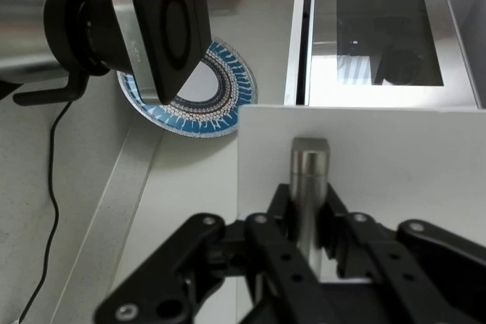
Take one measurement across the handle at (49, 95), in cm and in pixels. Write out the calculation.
Physical size ≈ 11.0 cm
Edges: (23, 106), (88, 80)
Apparent size = √((88 − 23)² + (106 − 80)²) = 70 px
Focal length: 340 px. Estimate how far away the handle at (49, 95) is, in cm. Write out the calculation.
Distance from the camera = focal length × physical size / apparent size = 340 × 11.0 / 70 = 53.4 cm
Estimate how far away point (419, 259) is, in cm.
11.3
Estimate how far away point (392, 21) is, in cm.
63.1
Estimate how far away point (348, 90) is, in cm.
54.5
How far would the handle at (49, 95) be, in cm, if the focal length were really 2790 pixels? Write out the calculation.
Distance from the camera = focal length × physical size / apparent size = 2790 × 11.0 / 70 = 438.4 cm
